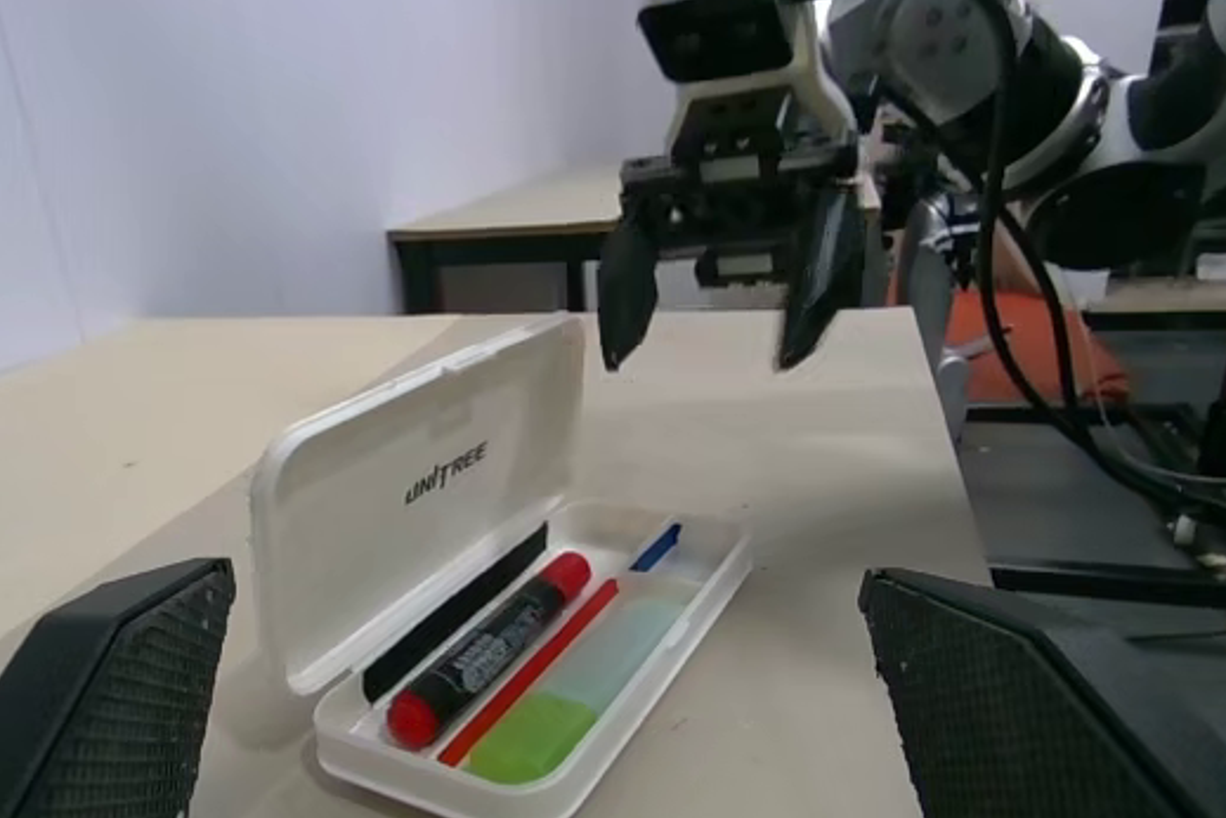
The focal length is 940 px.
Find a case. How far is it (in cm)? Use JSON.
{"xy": [426, 481], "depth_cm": 30.5}
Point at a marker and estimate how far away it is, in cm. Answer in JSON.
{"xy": [464, 674], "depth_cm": 28.9}
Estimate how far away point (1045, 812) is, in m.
0.071
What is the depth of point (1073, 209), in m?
0.378
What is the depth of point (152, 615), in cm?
8.1
